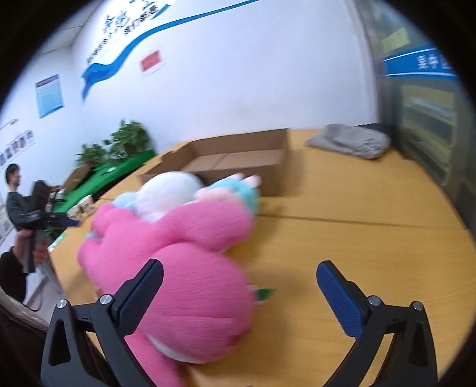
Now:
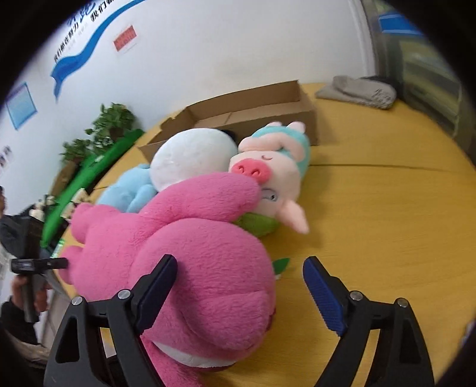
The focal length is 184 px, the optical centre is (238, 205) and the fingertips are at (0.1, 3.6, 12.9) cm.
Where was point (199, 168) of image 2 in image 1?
[169, 207]
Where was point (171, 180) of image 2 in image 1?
[149, 212]
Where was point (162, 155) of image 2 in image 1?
[145, 191]
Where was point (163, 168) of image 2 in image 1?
[145, 201]
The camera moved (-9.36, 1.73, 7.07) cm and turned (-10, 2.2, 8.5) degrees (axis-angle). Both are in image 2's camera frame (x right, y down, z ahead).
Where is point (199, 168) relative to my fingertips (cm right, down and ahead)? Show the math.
Same point in image 1: (169, 207)
Lens distortion: too large to triangulate
Estimated depth: about 25.2 cm
Right of the camera: about -5.5 cm
Down from the camera: about -5.2 cm
Offset = (right, down, depth) - fingertips = (-5.5, -5.2, 25.2) - (0.1, 3.6, 12.9) = (-5.6, -8.8, 12.3) cm
Between the fingers? no
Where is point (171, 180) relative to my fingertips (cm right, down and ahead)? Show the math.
Same point in image 1: (149, 212)
Lens distortion: too large to triangulate
Estimated depth: about 26.2 cm
Right of the camera: about -10.2 cm
Down from the camera: about -3.8 cm
Offset = (right, down, depth) - fingertips = (-10.2, -3.8, 26.2) - (0.1, 3.6, 12.9) = (-10.3, -7.4, 13.3) cm
Between the fingers? no
